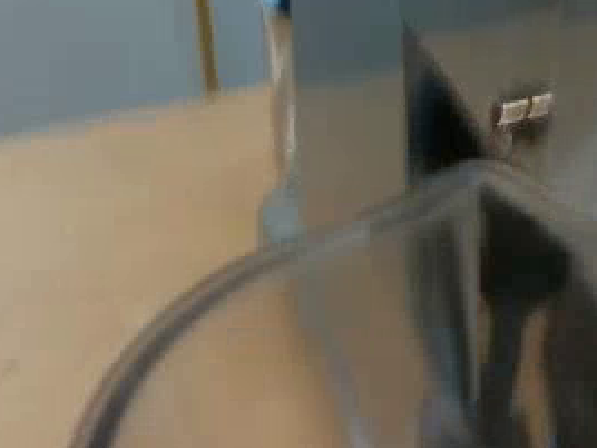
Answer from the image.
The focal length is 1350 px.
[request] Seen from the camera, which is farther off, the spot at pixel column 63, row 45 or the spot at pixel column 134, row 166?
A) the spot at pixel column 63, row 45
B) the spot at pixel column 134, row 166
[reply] A) the spot at pixel column 63, row 45
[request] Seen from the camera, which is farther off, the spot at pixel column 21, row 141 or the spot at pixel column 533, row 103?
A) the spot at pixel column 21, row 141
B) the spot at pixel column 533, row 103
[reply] A) the spot at pixel column 21, row 141
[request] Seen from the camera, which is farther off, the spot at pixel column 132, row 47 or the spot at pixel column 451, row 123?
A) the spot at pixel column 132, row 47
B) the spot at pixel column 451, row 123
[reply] A) the spot at pixel column 132, row 47
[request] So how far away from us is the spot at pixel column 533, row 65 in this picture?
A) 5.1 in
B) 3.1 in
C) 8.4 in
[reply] C) 8.4 in
